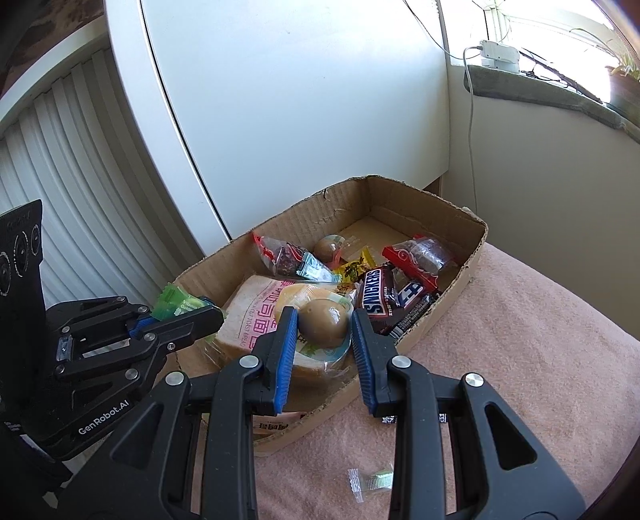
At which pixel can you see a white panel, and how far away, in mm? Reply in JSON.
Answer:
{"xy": [280, 100], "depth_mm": 269}

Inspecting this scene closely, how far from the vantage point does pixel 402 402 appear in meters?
0.064

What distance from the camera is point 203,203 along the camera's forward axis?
0.868ft

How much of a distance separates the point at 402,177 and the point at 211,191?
1.303 feet

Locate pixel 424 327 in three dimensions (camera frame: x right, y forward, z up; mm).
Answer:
(72, 156, -52)

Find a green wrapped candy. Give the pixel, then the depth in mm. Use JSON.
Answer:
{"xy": [176, 302], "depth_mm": 121}

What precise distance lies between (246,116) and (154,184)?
19.5 cm

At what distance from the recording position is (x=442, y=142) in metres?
0.552

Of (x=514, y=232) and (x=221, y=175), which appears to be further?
(x=514, y=232)

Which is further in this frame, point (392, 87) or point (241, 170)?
point (392, 87)

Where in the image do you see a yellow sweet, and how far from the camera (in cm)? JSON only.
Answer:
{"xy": [354, 266], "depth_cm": 23.6}

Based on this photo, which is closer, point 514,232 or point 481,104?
point 481,104

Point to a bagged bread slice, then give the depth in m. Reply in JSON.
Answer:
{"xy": [248, 312], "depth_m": 0.181}

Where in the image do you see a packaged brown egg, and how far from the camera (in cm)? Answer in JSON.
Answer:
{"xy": [322, 322], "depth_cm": 11.3}

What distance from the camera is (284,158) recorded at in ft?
1.032

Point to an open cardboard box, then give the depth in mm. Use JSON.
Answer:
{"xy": [472, 256], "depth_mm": 154}

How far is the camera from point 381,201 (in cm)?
28.8

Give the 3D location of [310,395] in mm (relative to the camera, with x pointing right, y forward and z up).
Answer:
(-8, 163, -106)

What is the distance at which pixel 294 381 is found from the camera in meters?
0.162

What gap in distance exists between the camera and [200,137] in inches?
9.13

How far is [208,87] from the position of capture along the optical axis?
206 mm

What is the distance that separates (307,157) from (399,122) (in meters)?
0.227

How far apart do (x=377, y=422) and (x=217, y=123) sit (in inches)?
12.79
